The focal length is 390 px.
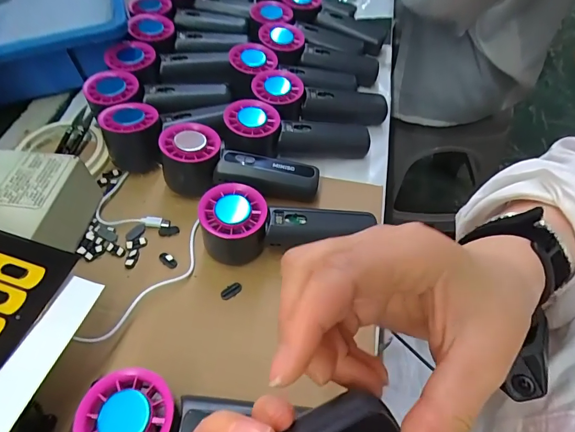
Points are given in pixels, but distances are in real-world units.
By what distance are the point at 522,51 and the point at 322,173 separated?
1.570 ft

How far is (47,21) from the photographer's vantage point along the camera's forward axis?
73.5 cm

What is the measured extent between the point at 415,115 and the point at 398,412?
0.729 meters

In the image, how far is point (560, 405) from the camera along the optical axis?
226 mm

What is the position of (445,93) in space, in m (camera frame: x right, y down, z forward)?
(0.308, -0.240, 0.761)

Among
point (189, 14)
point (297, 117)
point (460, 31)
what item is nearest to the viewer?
point (297, 117)

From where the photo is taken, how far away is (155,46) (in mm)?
478

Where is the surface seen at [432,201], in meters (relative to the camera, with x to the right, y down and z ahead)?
(0.544, -0.056, 1.459)

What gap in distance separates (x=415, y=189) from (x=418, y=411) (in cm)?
141.2

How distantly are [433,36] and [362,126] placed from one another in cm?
33.2

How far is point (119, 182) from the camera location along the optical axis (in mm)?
412

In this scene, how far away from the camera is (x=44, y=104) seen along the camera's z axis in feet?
1.636

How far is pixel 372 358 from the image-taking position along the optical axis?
0.550 feet

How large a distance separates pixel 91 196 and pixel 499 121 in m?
0.842

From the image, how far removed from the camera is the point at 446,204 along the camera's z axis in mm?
1442

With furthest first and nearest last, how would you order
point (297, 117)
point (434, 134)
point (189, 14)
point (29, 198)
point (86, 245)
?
point (434, 134), point (189, 14), point (297, 117), point (86, 245), point (29, 198)

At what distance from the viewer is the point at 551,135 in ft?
4.971

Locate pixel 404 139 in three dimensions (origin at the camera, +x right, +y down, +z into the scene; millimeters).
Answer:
(271, -177, 904)

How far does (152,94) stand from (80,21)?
0.436 metres

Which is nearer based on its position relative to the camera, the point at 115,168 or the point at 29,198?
the point at 29,198

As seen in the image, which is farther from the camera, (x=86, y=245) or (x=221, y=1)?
(x=221, y=1)

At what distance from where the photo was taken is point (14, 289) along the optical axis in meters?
0.266

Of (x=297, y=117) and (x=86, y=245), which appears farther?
(x=297, y=117)
